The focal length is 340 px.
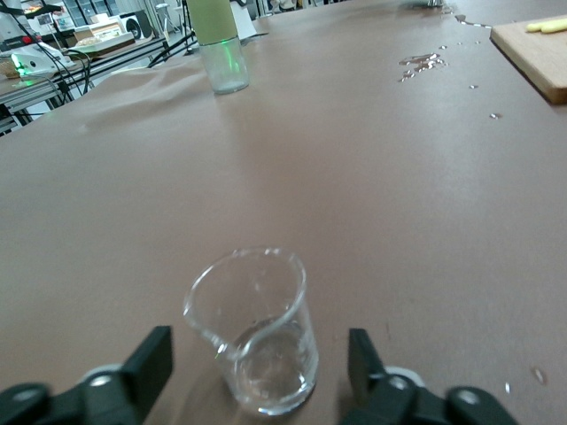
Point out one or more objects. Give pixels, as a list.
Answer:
- small clear glass beaker (256, 332)

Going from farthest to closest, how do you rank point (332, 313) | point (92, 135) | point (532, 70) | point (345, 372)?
1. point (92, 135)
2. point (532, 70)
3. point (332, 313)
4. point (345, 372)

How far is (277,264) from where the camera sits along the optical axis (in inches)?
8.80

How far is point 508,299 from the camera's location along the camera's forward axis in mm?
172

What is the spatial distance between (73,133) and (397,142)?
0.548 meters

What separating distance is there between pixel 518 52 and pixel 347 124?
256 mm

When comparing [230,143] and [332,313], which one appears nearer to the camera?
[332,313]

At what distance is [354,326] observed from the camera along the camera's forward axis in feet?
0.581

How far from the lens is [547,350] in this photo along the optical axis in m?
0.149

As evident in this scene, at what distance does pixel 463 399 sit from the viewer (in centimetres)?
9.8

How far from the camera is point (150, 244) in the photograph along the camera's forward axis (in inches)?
10.71

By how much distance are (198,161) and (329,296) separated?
0.252 metres

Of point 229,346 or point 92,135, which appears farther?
point 92,135

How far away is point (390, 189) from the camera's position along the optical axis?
0.273 metres

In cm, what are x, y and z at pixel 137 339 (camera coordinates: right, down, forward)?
(-8.5, 7.2, 19.6)

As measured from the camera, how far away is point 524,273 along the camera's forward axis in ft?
0.602

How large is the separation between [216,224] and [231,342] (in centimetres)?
11.6

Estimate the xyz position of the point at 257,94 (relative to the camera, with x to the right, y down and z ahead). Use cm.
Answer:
(-4.7, -19.9, 56.8)
